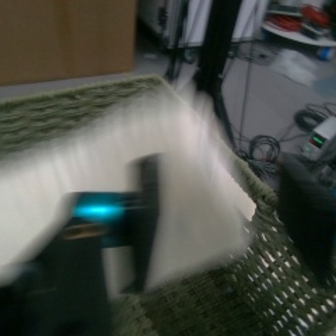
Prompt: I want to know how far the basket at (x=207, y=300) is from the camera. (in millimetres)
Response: Roughly 265 millimetres.

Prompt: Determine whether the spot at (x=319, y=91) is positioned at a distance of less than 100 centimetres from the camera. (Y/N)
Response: N.

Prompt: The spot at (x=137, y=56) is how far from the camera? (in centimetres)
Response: Roughly 188 centimetres.

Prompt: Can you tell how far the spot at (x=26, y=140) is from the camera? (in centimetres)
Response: Roughly 28 centimetres.

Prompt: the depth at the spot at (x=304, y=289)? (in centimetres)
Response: Roughly 20 centimetres.

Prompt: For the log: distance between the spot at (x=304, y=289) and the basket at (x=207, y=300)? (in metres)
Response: Roughly 0.09 metres.

